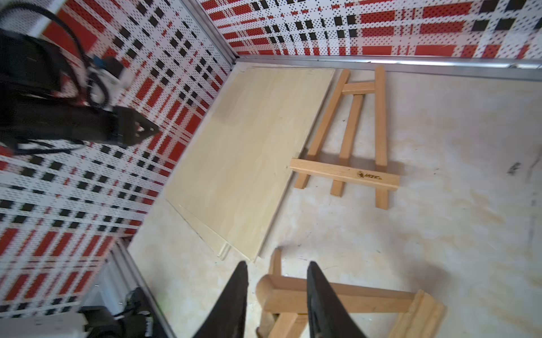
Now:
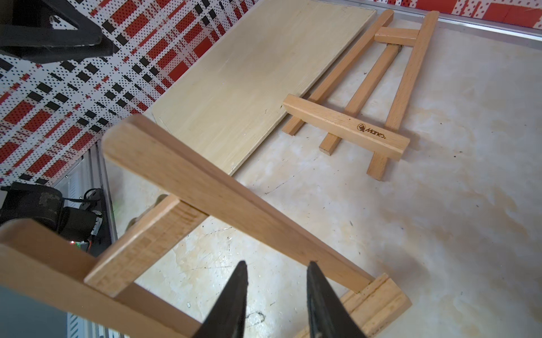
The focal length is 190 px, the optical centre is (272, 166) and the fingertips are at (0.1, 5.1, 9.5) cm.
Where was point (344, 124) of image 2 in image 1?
[346, 174]
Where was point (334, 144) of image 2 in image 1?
[341, 188]
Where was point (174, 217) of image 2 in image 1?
[294, 328]
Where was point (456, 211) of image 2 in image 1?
[451, 218]
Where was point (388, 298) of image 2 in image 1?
[429, 309]
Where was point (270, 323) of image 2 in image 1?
out of view
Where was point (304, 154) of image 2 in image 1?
[319, 202]
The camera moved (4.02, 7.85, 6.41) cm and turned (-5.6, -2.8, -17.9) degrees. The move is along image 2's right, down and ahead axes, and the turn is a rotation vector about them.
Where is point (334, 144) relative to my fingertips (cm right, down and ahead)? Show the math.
In image 1: (341, 188)
Lens distortion: small, but non-square pixels can throw off triangulation
Depth: about 30.0 cm
Right of the camera: about 9.7 cm
Down from the camera: about -3.2 cm
From the fingertips = (right, down, depth) - fingertips = (9.7, -3.2, 30.0) - (0.1, 5.1, 9.5) = (9.6, -8.3, 20.5) cm
Between the fingers? no
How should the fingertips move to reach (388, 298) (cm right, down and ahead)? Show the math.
In image 1: (429, 309)
Lens distortion: small
With the camera's turn undone = (429, 309) rotated by (5.6, 2.8, 17.9) degrees = (385, 326)
Disparity in y = 326 - 298 = 28 px
Pixels from centre = 326 - 166 = 160 px
Depth = (focal length * move down - pixels from centre * move ahead) / disparity = (190 * 7.85 - 160 * 6.41) / 28 = (1491.5 - 1025.6) / 28 = 465.9 / 28 = 16.6 cm
Right of the camera: about 10.1 cm
Down from the camera: about 10.8 cm
From the fingertips = (right, down, depth) - fingertips = (10.1, 10.8, 16.6) - (0.1, 5.1, 9.5) = (10.0, 5.7, 7.1) cm
Between the fingers? no
